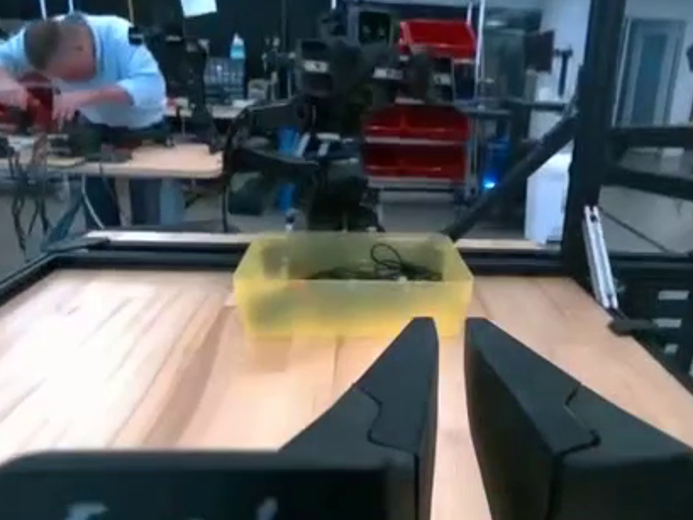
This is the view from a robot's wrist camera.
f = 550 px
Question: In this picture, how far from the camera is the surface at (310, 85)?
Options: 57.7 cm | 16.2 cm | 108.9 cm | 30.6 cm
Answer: 57.7 cm

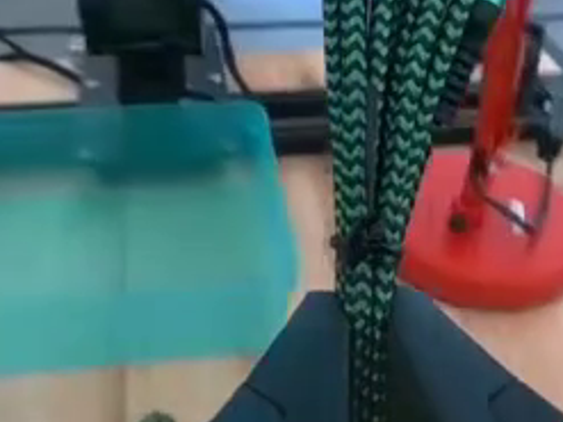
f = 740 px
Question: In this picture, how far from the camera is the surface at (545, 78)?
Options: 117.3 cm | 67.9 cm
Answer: 67.9 cm

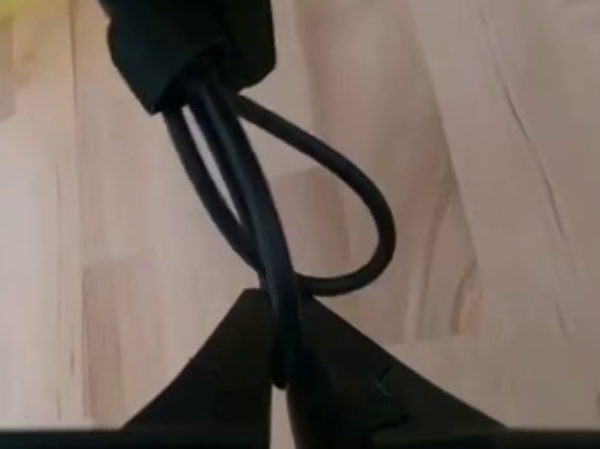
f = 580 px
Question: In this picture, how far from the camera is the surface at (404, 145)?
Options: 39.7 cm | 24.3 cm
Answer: 24.3 cm

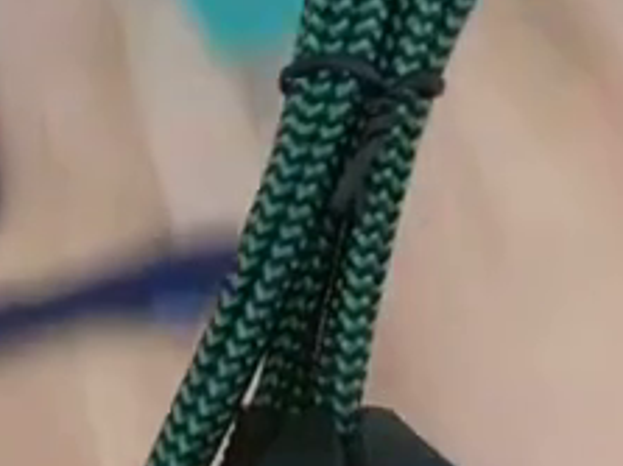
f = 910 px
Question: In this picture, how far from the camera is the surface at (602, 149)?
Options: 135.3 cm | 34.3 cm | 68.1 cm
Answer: 34.3 cm

